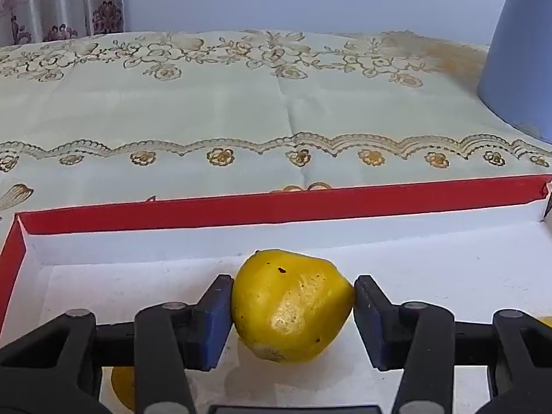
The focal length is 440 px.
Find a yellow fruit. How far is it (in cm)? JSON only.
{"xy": [290, 301], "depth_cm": 13.5}
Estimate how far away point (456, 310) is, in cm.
20.2
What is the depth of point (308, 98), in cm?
37.0
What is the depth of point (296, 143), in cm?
31.2
